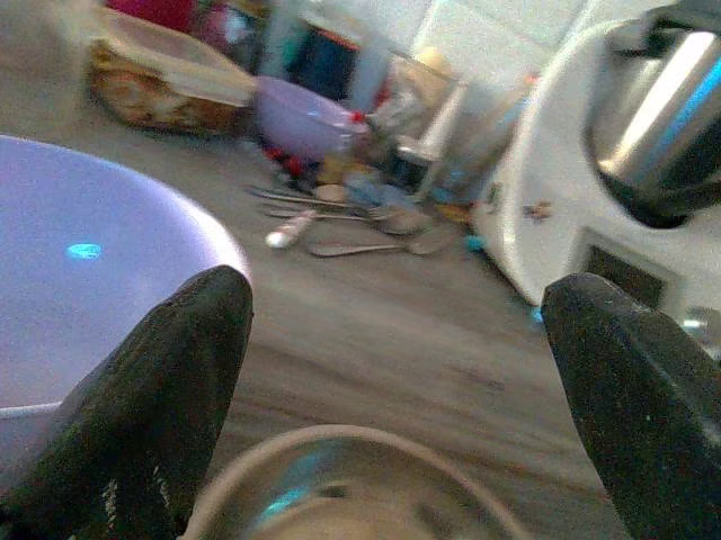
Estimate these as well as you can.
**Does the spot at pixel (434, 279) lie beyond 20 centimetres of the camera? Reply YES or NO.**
YES.

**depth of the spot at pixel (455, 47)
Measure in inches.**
22.8

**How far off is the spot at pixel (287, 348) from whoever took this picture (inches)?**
9.7

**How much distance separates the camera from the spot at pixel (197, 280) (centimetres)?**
9.1

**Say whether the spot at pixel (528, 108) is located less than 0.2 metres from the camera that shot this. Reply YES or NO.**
NO.

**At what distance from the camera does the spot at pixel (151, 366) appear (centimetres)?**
6.3

